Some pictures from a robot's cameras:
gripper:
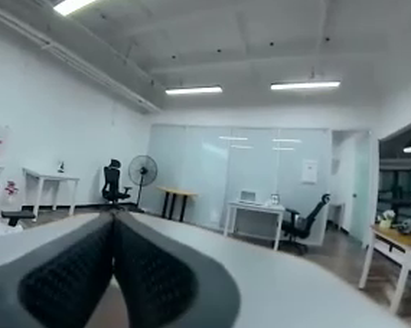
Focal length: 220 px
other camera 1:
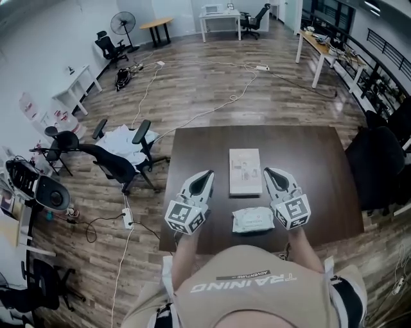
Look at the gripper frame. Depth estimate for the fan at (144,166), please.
5.42 m.
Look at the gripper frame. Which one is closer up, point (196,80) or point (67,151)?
Point (67,151).
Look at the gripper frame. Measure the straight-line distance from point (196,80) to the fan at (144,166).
2.56 m.
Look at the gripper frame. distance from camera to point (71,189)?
3.66 m.
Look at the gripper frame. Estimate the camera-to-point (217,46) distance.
4.12 m.
